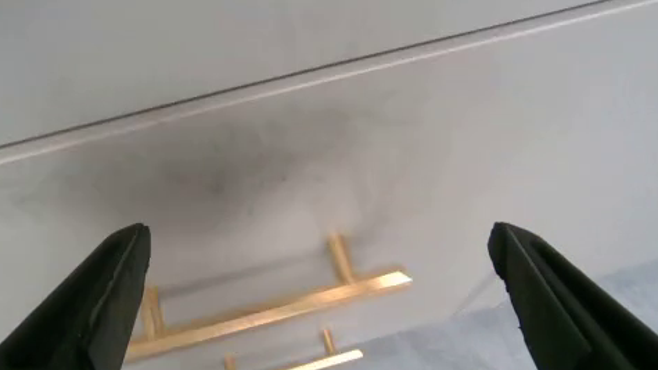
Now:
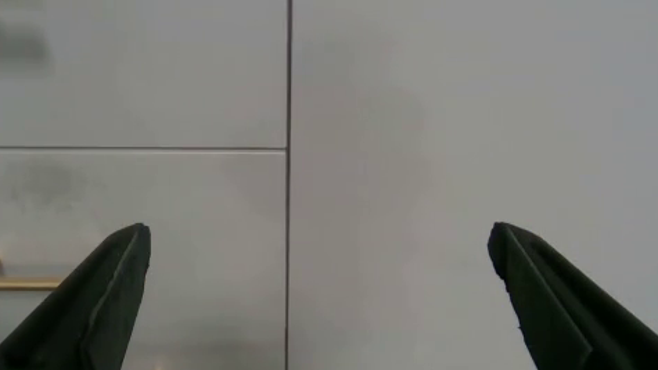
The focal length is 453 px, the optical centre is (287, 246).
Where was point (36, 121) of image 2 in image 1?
[325, 71]
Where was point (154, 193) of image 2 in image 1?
[446, 145]
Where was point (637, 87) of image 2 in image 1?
out of view
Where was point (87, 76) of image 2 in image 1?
out of view
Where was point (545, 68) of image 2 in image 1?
out of view
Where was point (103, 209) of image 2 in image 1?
[355, 190]
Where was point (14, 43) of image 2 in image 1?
out of view
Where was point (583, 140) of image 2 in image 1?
out of view
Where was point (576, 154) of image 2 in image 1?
out of view
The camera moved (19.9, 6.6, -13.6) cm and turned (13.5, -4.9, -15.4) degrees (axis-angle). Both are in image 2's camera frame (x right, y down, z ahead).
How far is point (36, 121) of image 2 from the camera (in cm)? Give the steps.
In image 1: (325, 71)
Lens distortion: small
Without the rotation = (325, 71) rotated by (-13.5, 4.9, 15.4) degrees = (390, 203)
Parallax in x = 390 - 36 = 354 px
Pixels from centre = 390 - 287 = 103 px
Depth = (focal length * move right - pixels from centre * move ahead) / parallax = (453 * 19.9 - 103 * (-13.6)) / 354 = (9014.7 - (-1400.8)) / 354 = 10415.5 / 354 = 29.4 cm
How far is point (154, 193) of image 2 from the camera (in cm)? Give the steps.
In image 1: (446, 145)
Lens distortion: small
Without the rotation = (446, 145) rotated by (-13.5, 4.9, 15.4) degrees = (496, 302)
Parallax in x = 496 - 154 = 342 px
Pixels from centre = 496 - 287 = 209 px
Depth = (focal length * move right - pixels from centre * move ahead) / parallax = (453 * 19.9 - 209 * (-13.6)) / 342 = (9014.7 - (-2842.4)) / 342 = 11857.1 / 342 = 34.7 cm
